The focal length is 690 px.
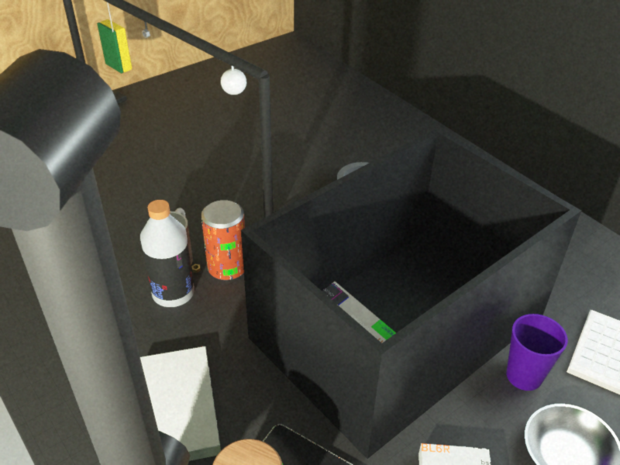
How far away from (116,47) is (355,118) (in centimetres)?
51.4

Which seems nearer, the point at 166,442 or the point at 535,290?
the point at 166,442

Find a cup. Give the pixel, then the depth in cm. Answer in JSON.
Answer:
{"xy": [536, 339], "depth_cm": 97.9}

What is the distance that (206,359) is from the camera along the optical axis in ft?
3.21

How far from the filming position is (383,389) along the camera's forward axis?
801 millimetres

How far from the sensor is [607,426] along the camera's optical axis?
902mm

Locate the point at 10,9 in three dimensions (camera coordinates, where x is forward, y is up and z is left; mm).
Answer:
(1331, 432, 581)

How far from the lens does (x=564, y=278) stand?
114.1 cm

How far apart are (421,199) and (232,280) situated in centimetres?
34.1

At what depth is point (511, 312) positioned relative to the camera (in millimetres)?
963

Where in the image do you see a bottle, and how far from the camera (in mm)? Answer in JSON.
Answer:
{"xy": [167, 256], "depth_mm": 1009}

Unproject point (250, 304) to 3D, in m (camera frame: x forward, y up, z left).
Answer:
(0.974, -0.103, 0.084)

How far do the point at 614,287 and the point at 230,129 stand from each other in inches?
31.67

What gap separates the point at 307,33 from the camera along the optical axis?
175.3cm

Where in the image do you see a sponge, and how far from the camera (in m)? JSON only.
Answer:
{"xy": [115, 46], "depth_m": 1.284}

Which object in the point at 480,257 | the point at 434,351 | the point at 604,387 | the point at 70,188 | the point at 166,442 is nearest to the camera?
the point at 70,188

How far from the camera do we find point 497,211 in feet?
3.40

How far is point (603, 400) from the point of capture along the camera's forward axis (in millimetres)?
965

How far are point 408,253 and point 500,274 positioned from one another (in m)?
0.33

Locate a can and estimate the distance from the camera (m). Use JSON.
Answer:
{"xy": [223, 239], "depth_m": 1.060}

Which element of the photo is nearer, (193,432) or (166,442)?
(166,442)
